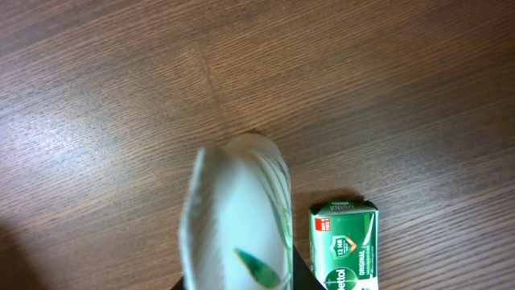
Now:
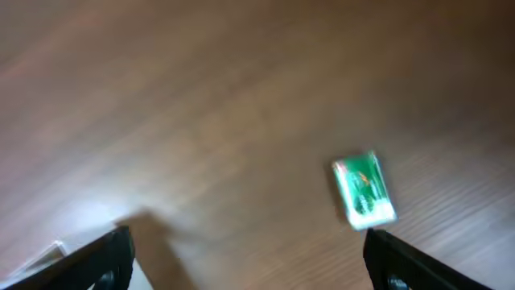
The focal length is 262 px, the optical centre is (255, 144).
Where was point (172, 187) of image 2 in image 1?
[38, 187]
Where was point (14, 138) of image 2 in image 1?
out of view
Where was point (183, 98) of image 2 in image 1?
[64, 32]
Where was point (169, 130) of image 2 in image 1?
[34, 89]
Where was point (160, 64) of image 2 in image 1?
out of view
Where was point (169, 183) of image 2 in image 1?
[32, 180]
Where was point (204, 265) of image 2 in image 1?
out of view
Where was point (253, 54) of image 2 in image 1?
out of view
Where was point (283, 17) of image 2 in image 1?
out of view
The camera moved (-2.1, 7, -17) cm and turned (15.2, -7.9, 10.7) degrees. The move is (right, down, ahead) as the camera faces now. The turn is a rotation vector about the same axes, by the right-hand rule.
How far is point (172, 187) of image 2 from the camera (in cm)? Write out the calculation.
In image 1: (38, 187)
Lens distortion: small
Corrected for the turn = (38, 187) rotated by (-15.2, 7.9, -10.7) degrees = (93, 293)
Parallax in y = 293 - 187 = 106 px
Pixels from centre = 293 - 144 = 149 px
Depth = (focal length * move down - pixels from centre * move ahead) / parallax = (262 * 7 - 149 * (-17)) / 106 = (1834 - (-2533)) / 106 = 4367 / 106 = 41.2 cm
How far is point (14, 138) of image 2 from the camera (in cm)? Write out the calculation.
In image 1: out of view, so can't triangulate
Depth ≈ 45.4 cm
